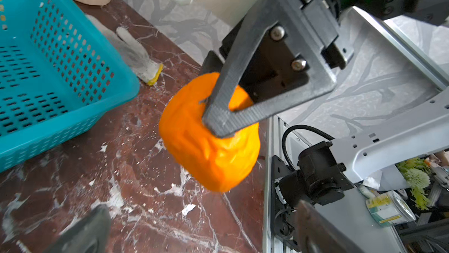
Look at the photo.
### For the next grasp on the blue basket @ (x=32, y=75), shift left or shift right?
left

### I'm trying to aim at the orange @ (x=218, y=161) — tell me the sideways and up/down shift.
0.4 in right, 0.7 in up

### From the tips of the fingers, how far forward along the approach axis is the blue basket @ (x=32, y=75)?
8.3 in

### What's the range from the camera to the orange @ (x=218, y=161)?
4.0 in

